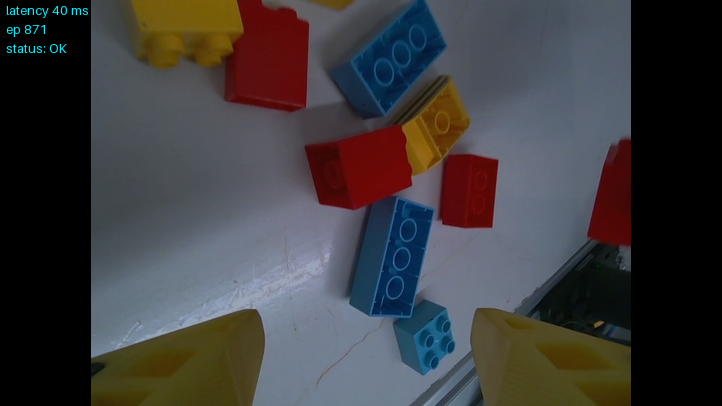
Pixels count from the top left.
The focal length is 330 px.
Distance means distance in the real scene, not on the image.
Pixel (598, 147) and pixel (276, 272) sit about 409 millimeters from each other.
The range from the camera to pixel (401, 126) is 163 millimeters.
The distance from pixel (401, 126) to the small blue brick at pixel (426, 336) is 125 millimeters.
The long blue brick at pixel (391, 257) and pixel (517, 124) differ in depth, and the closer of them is the long blue brick at pixel (391, 257).
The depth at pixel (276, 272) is 162 millimeters.
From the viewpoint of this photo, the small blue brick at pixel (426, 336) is 200 millimeters away.
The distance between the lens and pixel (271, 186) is 157 millimeters.
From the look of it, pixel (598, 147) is 391 millimeters from the camera.
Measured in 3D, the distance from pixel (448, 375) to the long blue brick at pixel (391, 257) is 138 millimeters.
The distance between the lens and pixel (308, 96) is 165 millimeters.
